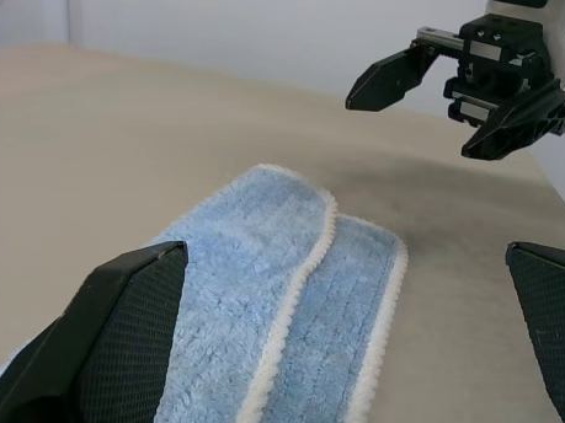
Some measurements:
- i need the depth for the spot at pixel [428, 177]
1) 23.8cm
2) 41.8cm
3) 13.5cm
4) 7.7cm
- 2
- Give the range difference of the spot at pixel [159, 166] relative to the spot at pixel [293, 219].
1) 2.8cm
2) 4.8cm
3) 1.6cm
- 2
- Given 30cm, is the spot at pixel [202, 156] nearer the camera than that?
1) No
2) Yes
- 1
- The spot at pixel [480, 339] or the spot at pixel [120, 201], farther from camera?
1) the spot at pixel [480, 339]
2) the spot at pixel [120, 201]
- 2
- what is distance of the spot at pixel [328, 209] to the camera
1) 67.6cm
2) 141.3cm
3) 32.3cm
4) 15.5cm
- 3
